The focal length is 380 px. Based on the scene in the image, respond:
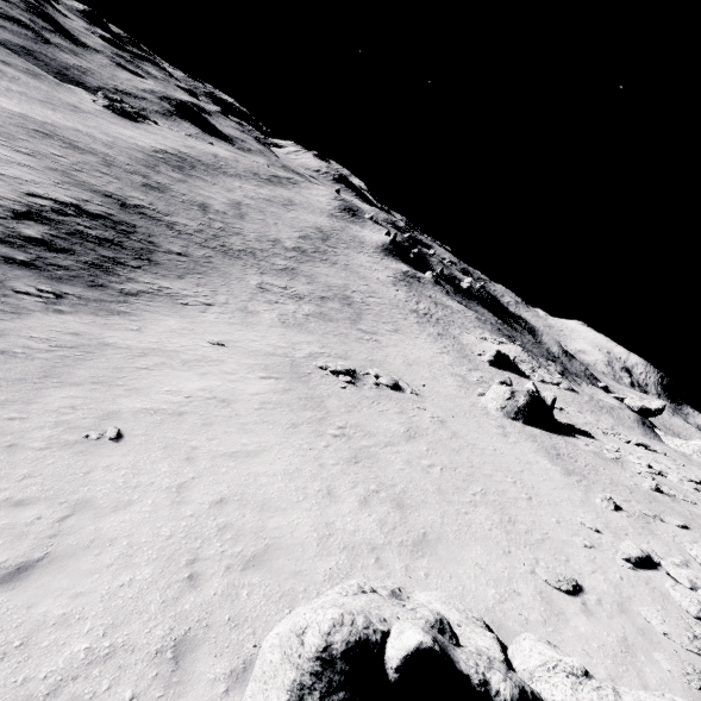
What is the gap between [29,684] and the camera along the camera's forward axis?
5296 mm

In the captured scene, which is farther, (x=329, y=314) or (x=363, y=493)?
(x=329, y=314)

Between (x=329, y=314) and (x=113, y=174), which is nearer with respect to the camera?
(x=329, y=314)

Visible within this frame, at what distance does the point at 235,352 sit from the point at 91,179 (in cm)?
3232

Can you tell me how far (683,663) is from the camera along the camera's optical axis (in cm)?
837

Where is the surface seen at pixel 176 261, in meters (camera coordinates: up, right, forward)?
(7.90, -15.41, 33.89)

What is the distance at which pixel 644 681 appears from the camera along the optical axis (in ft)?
25.6

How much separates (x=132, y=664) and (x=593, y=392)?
2551 inches

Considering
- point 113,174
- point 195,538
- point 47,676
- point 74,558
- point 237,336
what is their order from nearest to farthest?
point 47,676, point 74,558, point 195,538, point 237,336, point 113,174

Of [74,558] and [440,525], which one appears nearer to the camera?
[74,558]

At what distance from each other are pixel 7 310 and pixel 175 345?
261 inches

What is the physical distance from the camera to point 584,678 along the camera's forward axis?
555 centimetres

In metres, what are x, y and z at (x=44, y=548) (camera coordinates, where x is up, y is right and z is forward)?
(-3.81, -5.88, 7.28)

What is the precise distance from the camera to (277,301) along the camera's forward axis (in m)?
38.3

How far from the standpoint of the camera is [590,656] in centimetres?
809

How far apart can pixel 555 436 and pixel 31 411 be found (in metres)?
26.9

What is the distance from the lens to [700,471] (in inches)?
1109

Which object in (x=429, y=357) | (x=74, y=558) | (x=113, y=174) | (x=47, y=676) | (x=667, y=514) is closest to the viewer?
(x=47, y=676)

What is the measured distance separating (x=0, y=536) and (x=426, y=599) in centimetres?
852

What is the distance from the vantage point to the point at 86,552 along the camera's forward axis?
7.43 m

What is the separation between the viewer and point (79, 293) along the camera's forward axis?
20286mm

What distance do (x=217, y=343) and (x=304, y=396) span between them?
22.7ft

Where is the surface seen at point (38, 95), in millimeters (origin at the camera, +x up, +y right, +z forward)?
(48564, -59482, 73185)
